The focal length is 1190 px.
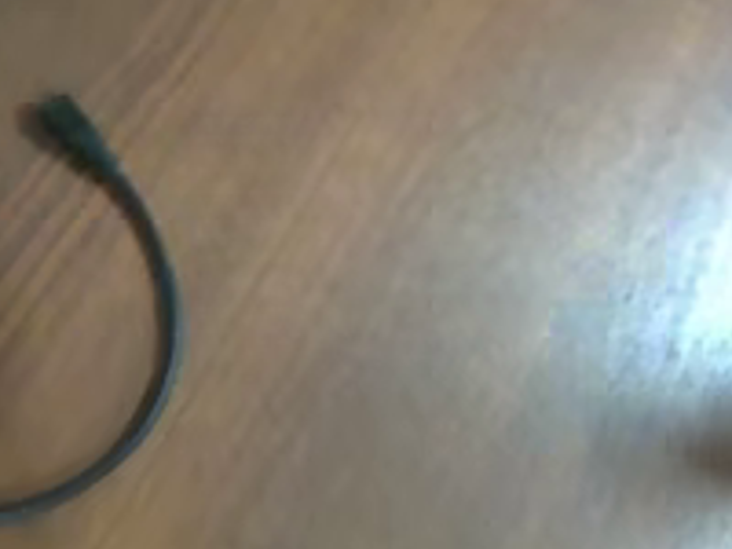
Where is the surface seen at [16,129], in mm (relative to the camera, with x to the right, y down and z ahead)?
(-144, -59, 473)

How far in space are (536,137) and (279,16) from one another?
0.399 ft

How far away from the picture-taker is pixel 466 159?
0.510m

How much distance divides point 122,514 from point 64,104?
171mm

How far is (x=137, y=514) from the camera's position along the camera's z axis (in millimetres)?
421

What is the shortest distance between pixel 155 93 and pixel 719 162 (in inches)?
9.56

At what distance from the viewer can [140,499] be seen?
16.68 inches

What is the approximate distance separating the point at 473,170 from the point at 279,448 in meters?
0.148

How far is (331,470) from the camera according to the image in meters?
0.443

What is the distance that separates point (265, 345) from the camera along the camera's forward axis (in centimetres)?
45.7

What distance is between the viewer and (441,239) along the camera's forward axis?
1.612 feet

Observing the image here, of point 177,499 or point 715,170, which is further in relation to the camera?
point 715,170

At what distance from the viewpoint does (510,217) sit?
19.79 inches

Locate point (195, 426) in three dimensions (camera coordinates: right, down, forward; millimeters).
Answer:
(-65, 57, 439)

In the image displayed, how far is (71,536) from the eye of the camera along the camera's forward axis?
16.28 inches

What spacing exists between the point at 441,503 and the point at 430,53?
0.198m

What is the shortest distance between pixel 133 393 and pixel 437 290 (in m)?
0.128

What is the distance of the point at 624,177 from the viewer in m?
0.522

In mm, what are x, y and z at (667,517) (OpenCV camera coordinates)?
(111, 92, 464)
